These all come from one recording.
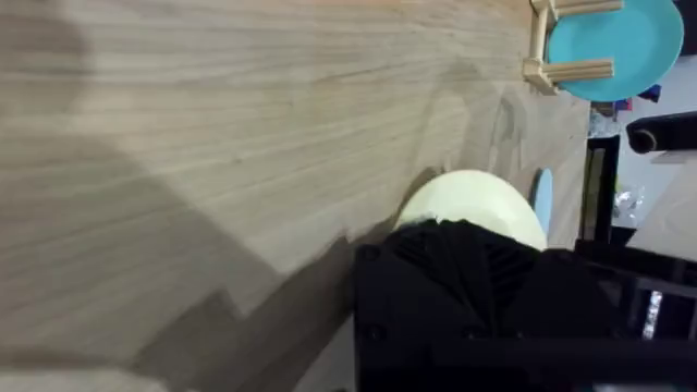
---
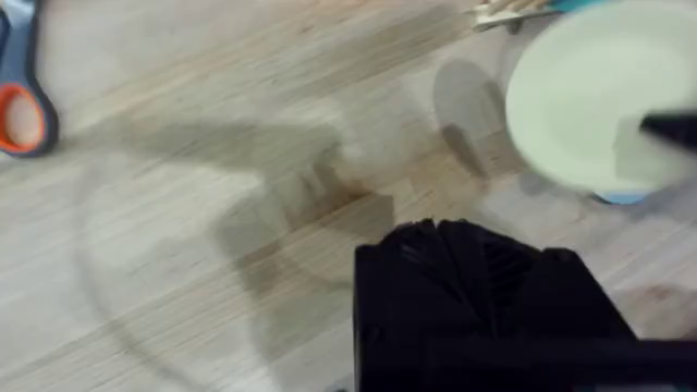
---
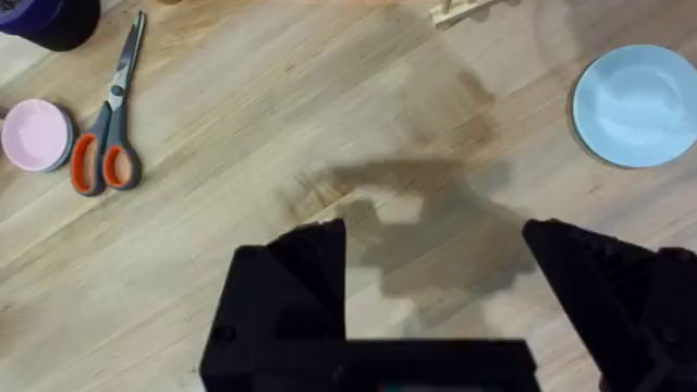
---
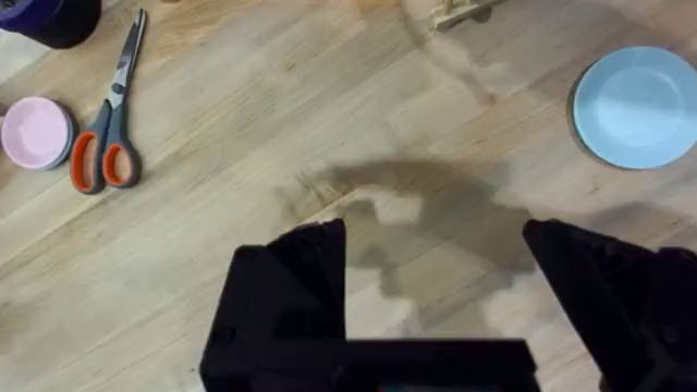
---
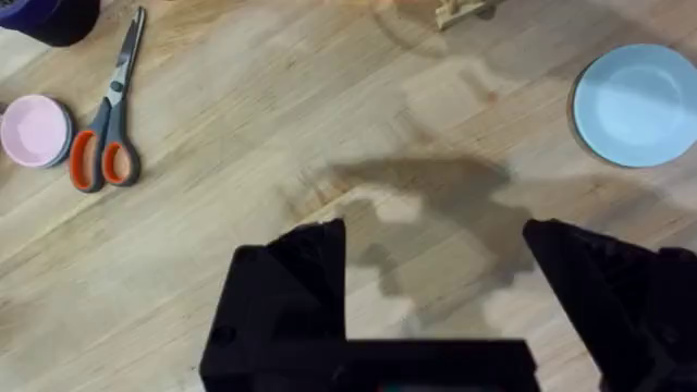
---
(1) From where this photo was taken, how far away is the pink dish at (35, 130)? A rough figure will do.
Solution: 17 inches
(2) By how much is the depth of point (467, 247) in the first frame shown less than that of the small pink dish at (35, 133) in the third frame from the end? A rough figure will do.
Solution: 11 inches
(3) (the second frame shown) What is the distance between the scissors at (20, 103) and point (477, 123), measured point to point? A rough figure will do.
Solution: 14 inches
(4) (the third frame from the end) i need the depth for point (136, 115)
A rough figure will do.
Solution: 17 inches
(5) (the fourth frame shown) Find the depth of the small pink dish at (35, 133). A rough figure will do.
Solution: 17 inches
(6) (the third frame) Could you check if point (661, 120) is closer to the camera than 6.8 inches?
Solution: No
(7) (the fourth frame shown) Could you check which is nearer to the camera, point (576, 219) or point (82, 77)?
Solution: Point (576, 219)
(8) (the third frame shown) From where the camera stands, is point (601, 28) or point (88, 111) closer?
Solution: Point (601, 28)
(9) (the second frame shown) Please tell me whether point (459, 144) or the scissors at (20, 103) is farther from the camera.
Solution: Point (459, 144)
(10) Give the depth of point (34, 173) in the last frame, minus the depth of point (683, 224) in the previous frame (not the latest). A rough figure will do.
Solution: 3 inches
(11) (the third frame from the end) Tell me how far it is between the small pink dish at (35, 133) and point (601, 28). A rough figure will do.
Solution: 24 inches
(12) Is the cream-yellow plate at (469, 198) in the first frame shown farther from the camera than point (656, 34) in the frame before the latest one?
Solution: No
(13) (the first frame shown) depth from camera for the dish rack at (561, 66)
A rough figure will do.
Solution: 15 inches
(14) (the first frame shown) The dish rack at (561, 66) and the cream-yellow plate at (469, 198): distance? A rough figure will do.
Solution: 10 inches
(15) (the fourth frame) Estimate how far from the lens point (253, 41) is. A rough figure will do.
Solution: 17 inches
